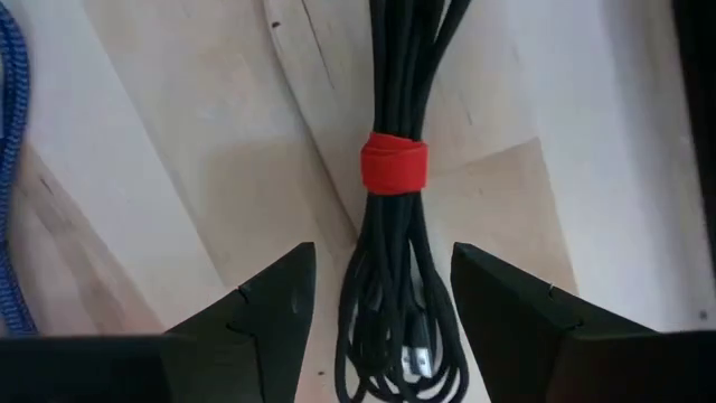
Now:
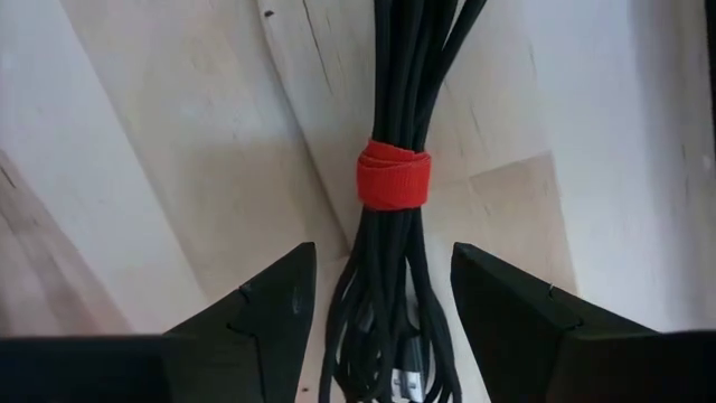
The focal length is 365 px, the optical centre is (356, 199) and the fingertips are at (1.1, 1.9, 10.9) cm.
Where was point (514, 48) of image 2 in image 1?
[499, 45]
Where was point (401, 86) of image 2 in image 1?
[396, 82]
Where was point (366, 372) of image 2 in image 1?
[377, 351]
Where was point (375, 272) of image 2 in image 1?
[381, 254]
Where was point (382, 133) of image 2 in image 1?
[381, 124]
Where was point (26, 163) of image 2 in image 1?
[61, 170]
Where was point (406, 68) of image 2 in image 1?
[400, 66]
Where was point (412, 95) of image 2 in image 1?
[407, 90]
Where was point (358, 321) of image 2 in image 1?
[368, 302]
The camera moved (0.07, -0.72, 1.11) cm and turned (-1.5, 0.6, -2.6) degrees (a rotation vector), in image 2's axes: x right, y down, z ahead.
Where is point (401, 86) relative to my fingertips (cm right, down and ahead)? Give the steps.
Same point in image 1: (396, 82)
Lens distortion: small
With the camera's turn undone = (396, 82) rotated by (1.5, -0.6, 2.6) degrees = (398, 73)
Disparity in y = 73 - 86 = -13 px
Pixels from centre = 73 - 199 = -126 px
Depth = (focal length · move down - pixels from centre · move ahead) / disparity = (365 · (-0.72) - (-126) · 1.11) / (-13) = (-262.8 - (-139.86)) / (-13) = -122.94 / (-13) = 9.5 cm
Right of the camera = (x - centre x) · depth / focal length = (401 - 356) · 9.5 / 365 = 1.2 cm
Down from the camera = (y - centre y) · depth / focal length = (86 - 199) · 9.5 / 365 = -2.9 cm
From the fingertips = (right, down, depth) - fingertips = (1.2, -2.9, 9.5) - (1.1, 1.9, 10.9) = (0.1, -4.8, -1.4) cm
Is that point where the fingertips would close? no
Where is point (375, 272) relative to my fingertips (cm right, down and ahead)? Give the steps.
Same point in image 1: (381, 254)
Lens distortion: small
With the camera's turn undone = (381, 254) rotated by (1.5, -0.6, 2.6) degrees = (375, 245)
Disparity in y = 245 - 272 = -27 px
Pixels from centre = 245 - 199 = 46 px
Depth = (focal length · move down - pixels from centre · move ahead) / disparity = (365 · (-0.72) - 46 · 1.11) / (-27) = (-262.8 - 51.06) / (-27) = -313.86 / (-27) = 11.6 cm
Right of the camera = (x - centre x) · depth / focal length = (375 - 356) · 11.6 / 365 = 0.6 cm
Down from the camera = (y - centre y) · depth / focal length = (272 - 199) · 11.6 / 365 = 2.3 cm
From the fingertips = (right, down, depth) - fingertips = (0.6, 2.3, 11.6) - (1.1, 1.9, 10.9) = (-0.5, 0.4, 0.7) cm
Is that point where the fingertips would close? yes
